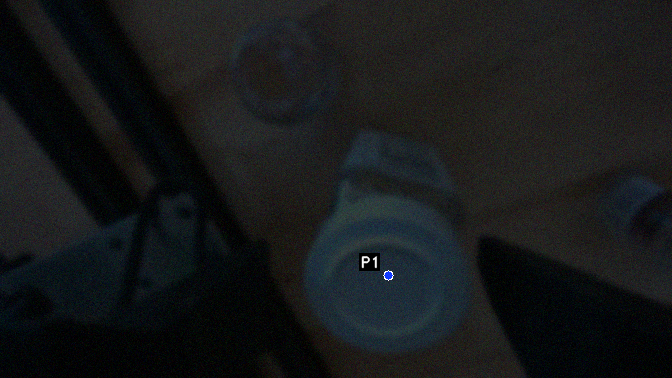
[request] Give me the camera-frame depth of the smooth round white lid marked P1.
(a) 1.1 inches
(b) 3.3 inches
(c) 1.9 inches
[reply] (b)
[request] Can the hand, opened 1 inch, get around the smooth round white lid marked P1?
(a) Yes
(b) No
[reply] (b)
